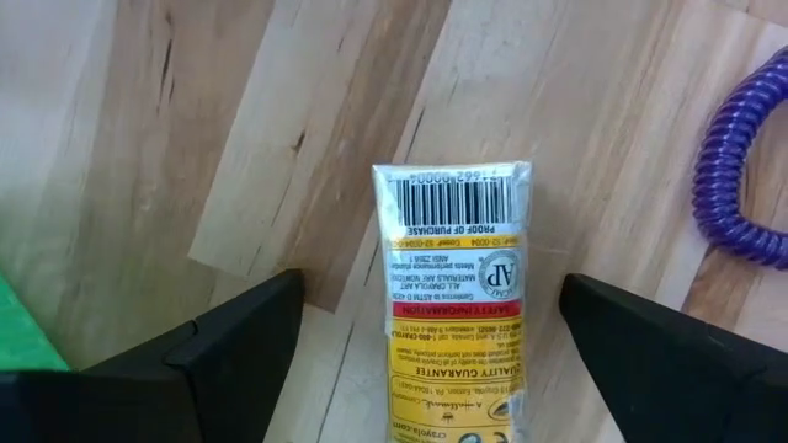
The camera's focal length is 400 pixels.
Shift needed to aim at the purple coil seen at x=718, y=172, excluding any forward motion? Report lengths in m. -> 0.066 right, then 0.035 up
How far are the pincers' tips from the yellow pack seen at x=454, y=307? Report lengths in m. -> 0.026
